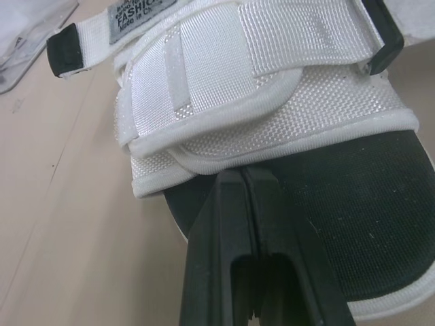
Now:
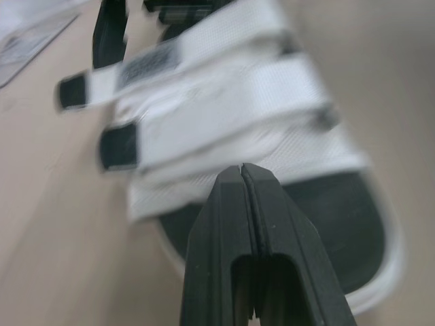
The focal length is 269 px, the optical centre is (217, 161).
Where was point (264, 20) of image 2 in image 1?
out of view
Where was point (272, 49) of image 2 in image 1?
out of view
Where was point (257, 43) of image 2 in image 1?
out of view
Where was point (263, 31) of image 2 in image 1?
out of view
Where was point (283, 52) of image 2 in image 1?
out of view
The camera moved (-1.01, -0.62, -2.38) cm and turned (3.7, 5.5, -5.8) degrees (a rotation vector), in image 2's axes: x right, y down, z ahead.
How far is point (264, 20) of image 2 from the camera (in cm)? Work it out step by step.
In image 1: out of view, so can't triangulate
Depth ≈ 12.2 cm
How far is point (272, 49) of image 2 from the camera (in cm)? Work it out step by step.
In image 1: out of view, so can't triangulate
Depth ≈ 12.2 cm
